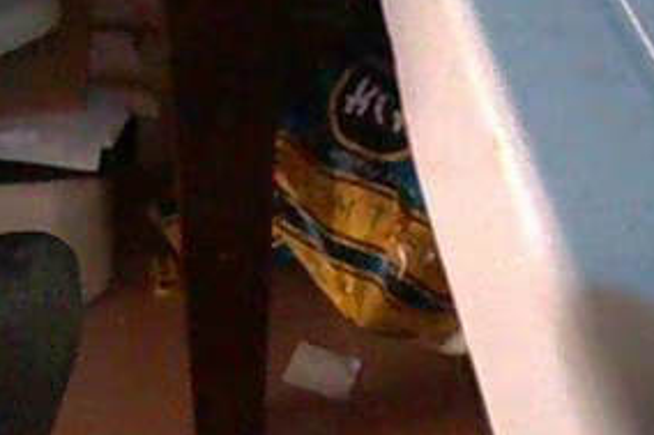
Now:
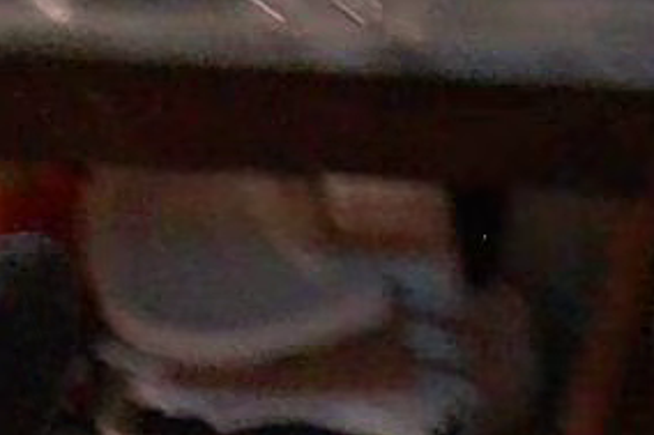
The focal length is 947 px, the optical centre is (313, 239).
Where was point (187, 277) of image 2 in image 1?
out of view
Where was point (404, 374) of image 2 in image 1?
[77, 89]
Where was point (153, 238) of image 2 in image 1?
out of view
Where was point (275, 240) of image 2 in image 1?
out of view
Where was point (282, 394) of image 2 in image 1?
out of view
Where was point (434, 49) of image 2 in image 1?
out of view
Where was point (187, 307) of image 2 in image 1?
out of view
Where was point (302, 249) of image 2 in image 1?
out of view
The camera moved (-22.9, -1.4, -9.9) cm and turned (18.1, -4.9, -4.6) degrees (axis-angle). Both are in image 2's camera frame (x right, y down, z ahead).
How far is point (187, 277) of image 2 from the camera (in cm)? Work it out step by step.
Same point in image 1: out of view, so can't triangulate
Depth ~ 97.6 cm
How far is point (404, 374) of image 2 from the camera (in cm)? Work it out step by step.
Same point in image 1: (77, 89)
Lens distortion: small
Without the rotation = (77, 89) rotated by (-18.1, 4.9, 4.6) degrees = (163, 376)
Disparity in x = 163 - 404 = -241 px
Pixels from centre = 163 - 313 = -150 px
Depth = (focal length * move right - pixels from centre * move ahead) / disparity = (947 * (-22.9) - (-150) * (-9.9)) / (-241) = (-21686.3 - 1485) / (-241) = -23171.3 / (-241) = 96.1 cm
